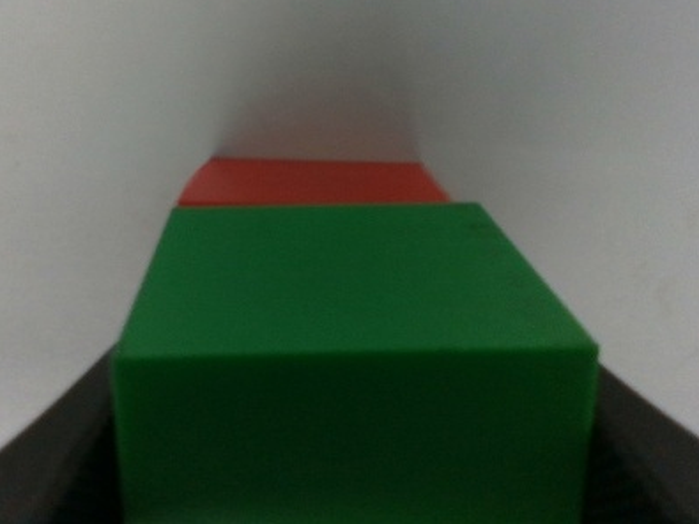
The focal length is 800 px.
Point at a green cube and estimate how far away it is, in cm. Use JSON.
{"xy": [353, 362], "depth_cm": 9.9}
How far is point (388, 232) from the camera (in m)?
0.146
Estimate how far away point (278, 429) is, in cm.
10.0
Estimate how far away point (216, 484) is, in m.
0.101
